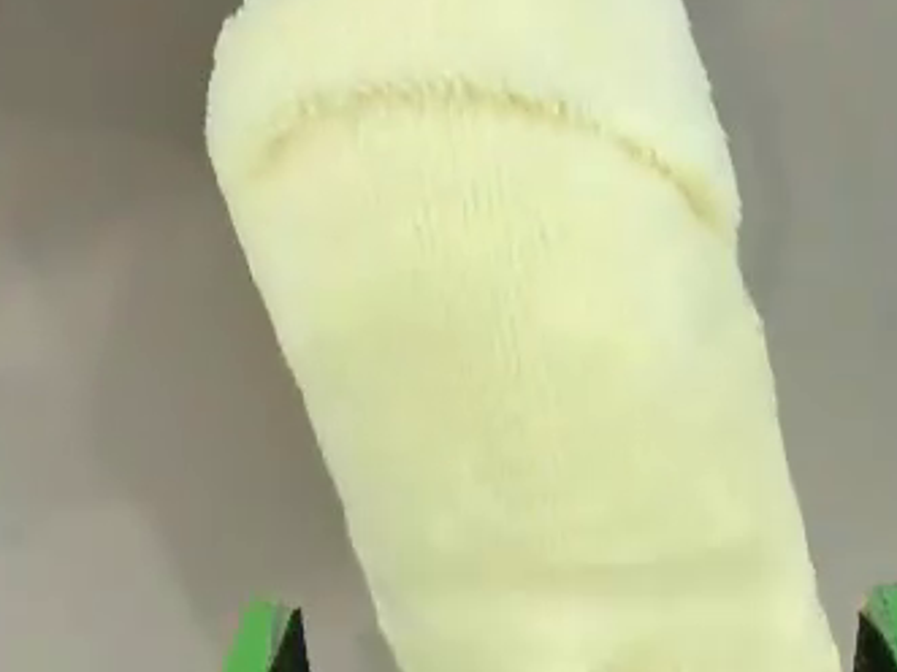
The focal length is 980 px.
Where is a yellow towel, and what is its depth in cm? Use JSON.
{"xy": [516, 443], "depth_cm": 13.9}
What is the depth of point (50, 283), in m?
0.175
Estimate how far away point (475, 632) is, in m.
0.156
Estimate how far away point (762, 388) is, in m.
0.154
